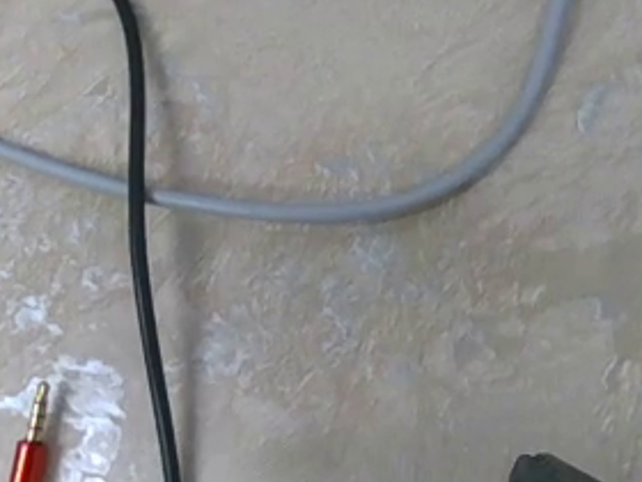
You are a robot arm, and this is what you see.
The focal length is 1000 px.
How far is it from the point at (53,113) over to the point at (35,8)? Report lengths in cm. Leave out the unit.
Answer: 2.9
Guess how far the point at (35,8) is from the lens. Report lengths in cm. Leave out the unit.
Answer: 25.6
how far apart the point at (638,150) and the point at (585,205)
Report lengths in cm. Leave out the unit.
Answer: 1.6
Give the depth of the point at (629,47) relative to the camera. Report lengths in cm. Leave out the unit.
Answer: 22.5
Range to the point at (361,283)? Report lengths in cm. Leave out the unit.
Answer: 22.5
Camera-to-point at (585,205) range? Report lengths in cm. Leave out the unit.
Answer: 22.0
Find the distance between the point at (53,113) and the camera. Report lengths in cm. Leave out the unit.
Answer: 24.9
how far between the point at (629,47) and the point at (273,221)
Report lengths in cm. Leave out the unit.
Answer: 8.5
